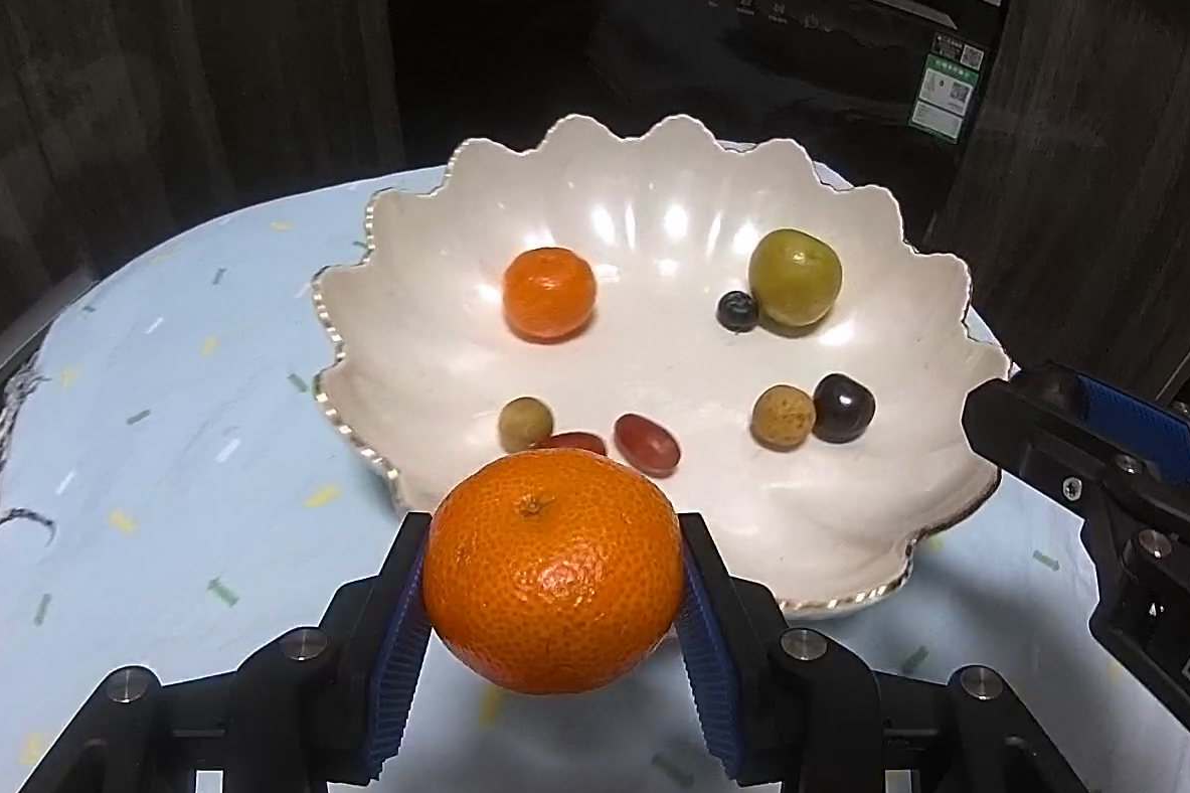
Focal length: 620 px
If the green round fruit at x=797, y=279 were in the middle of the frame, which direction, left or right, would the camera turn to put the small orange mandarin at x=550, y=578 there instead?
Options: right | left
left
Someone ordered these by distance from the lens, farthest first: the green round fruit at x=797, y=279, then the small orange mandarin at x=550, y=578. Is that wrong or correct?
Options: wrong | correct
correct
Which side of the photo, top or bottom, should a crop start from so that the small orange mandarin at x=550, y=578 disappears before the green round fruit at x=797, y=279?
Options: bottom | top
bottom
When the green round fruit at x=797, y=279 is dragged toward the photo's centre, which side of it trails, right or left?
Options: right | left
right
